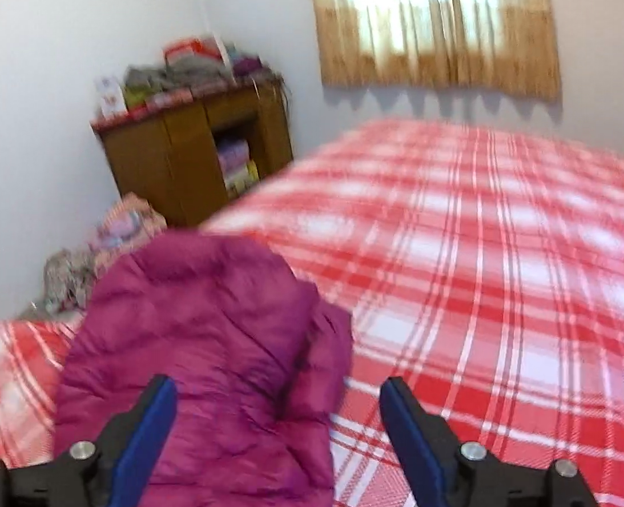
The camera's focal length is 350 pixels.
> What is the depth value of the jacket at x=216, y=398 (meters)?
approximately 0.228 m
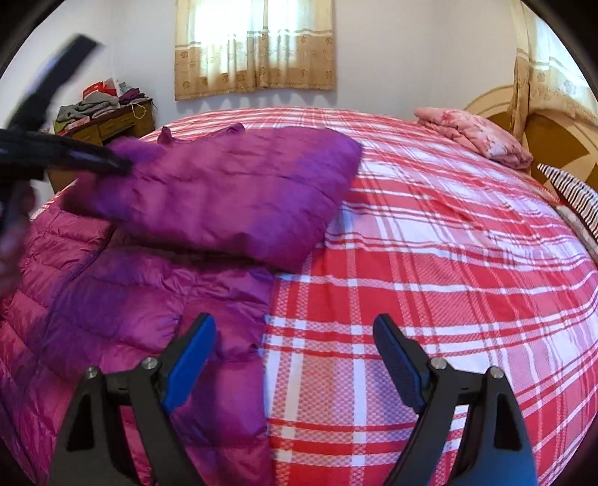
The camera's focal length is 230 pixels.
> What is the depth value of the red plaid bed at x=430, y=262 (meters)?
approximately 0.176 m
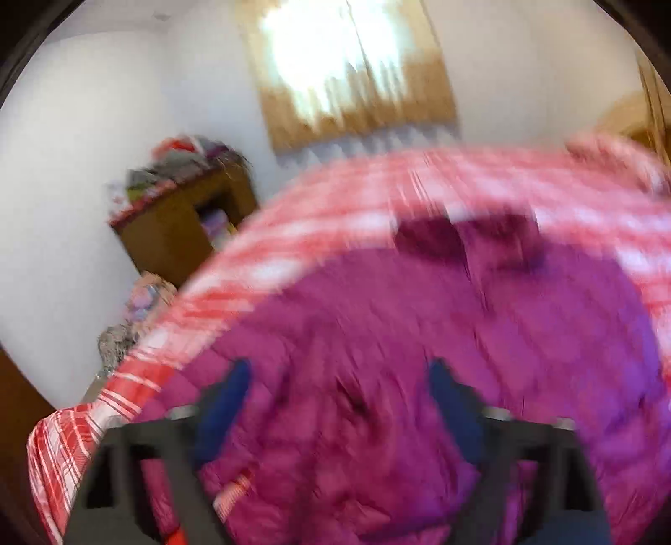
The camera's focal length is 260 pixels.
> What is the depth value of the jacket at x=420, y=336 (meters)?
approximately 0.223 m
